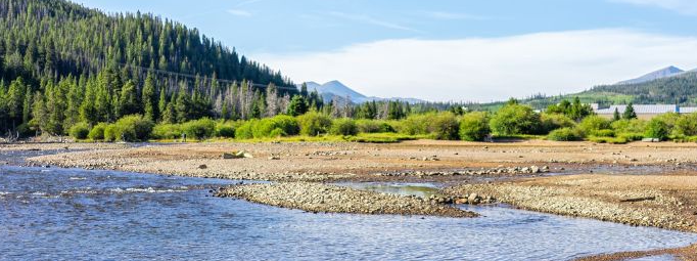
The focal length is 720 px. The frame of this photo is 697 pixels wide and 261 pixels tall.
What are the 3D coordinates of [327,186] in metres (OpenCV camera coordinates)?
(-1.03, 2.84, 36.55)

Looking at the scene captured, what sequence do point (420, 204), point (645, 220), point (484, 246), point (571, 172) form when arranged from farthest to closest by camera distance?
point (571, 172), point (420, 204), point (645, 220), point (484, 246)

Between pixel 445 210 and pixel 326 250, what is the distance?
9656 millimetres

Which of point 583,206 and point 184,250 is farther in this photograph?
point 583,206

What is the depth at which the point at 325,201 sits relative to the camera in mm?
31813

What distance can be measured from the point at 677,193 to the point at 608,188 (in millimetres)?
3647

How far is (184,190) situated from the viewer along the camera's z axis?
39240 millimetres

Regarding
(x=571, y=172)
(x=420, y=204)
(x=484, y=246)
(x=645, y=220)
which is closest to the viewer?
(x=484, y=246)

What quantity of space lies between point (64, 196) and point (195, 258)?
61.8ft

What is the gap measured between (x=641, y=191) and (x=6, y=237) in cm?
2759

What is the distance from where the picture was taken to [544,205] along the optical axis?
3046 cm

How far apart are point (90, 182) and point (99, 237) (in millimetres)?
21834

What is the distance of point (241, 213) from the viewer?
29.4m

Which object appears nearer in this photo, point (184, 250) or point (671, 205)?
point (184, 250)

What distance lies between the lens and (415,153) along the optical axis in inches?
3002

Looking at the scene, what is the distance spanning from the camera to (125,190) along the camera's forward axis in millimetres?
38988

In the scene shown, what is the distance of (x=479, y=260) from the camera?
19.2 metres

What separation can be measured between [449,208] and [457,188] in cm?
812

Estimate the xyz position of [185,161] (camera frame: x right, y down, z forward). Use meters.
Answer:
(-14.22, 2.72, 64.72)

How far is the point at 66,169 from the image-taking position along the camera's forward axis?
56.3 meters

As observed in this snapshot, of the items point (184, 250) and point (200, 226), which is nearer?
point (184, 250)

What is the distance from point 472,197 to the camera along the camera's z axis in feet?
108

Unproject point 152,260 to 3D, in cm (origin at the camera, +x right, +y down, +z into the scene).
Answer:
(-523, 350, 1979)
